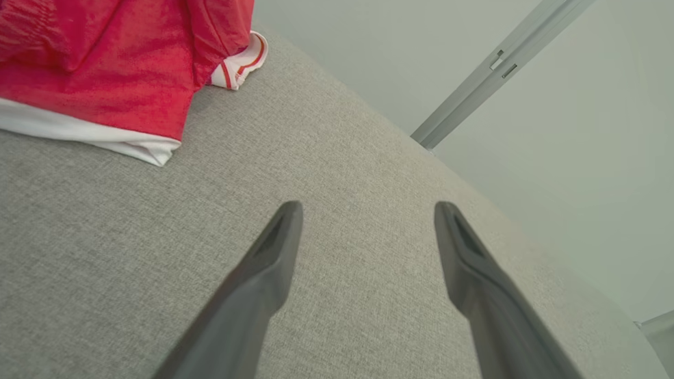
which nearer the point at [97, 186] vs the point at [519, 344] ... the point at [519, 344]
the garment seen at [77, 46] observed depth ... 16.4 centimetres
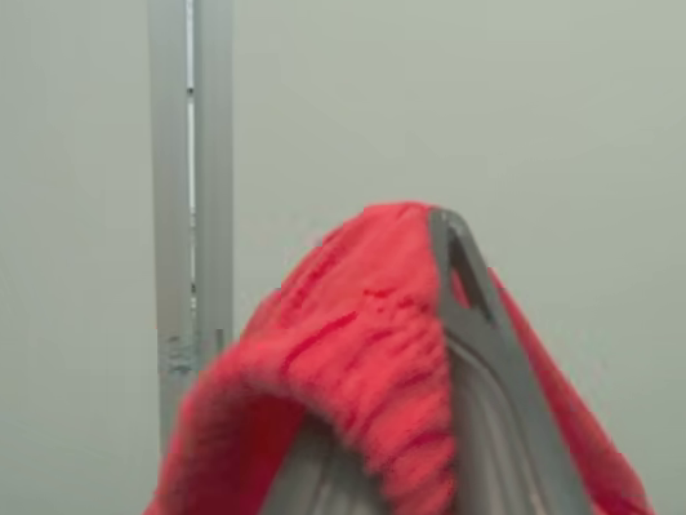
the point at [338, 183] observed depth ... 68.0 centimetres
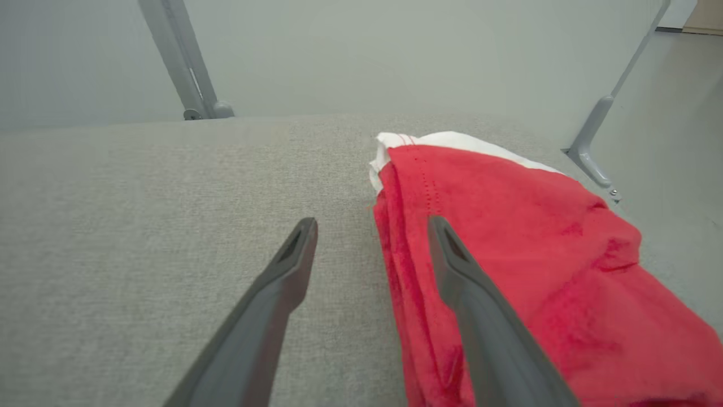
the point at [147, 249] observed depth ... 17.1 centimetres
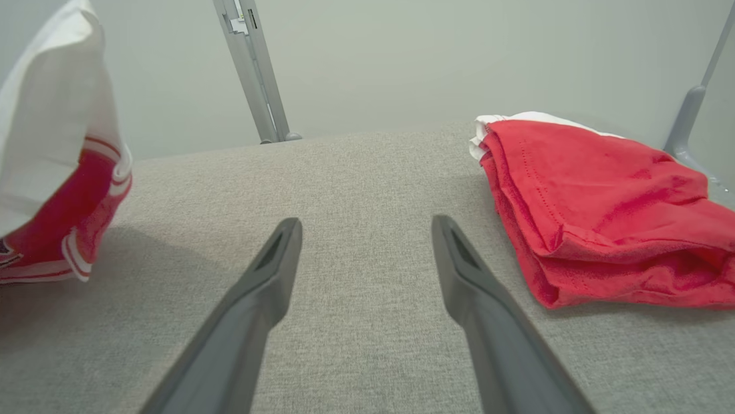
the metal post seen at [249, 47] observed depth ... 66.2 centimetres
